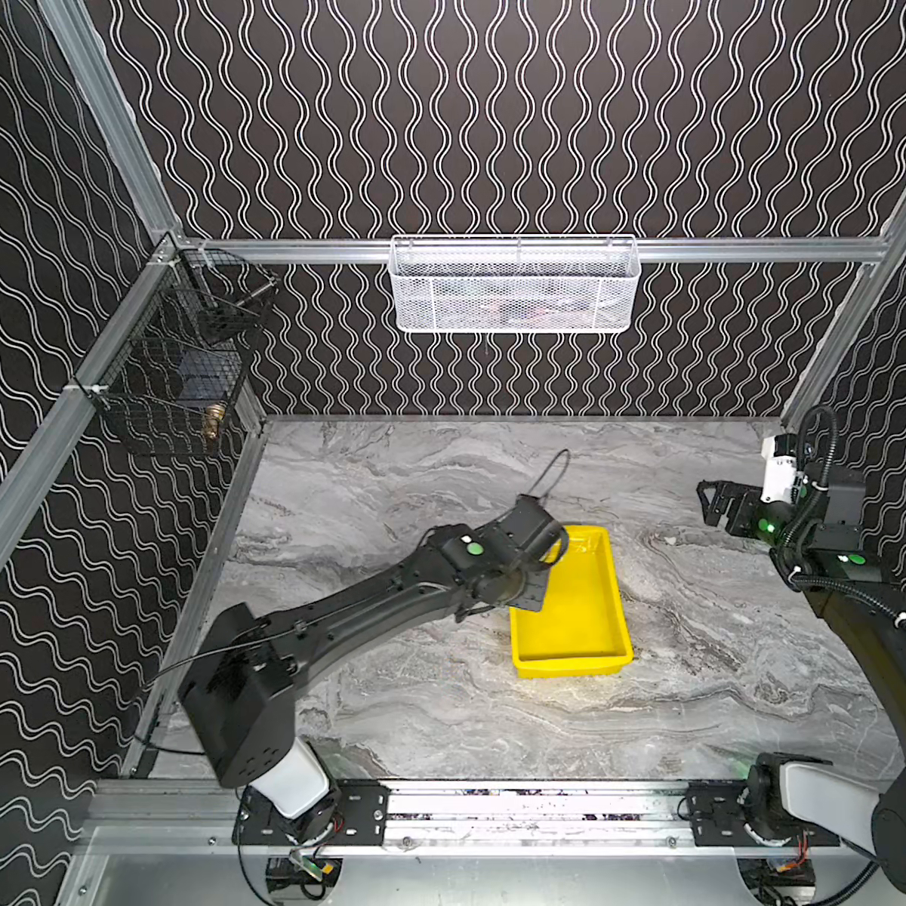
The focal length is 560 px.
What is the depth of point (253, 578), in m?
0.988
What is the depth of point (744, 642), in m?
0.919
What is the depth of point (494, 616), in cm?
94.7
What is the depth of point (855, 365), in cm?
106.3
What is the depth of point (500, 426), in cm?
122.1
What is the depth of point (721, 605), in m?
0.959
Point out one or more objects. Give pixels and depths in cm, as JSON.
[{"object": "black wire basket", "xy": [174, 383], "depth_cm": 94.0}, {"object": "clear wire mesh basket", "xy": [475, 278], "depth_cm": 60.9}]
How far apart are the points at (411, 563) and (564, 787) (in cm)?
46.4
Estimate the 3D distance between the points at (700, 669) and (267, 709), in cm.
69.7
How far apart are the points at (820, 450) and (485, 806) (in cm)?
95.8
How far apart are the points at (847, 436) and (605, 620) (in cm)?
60.3
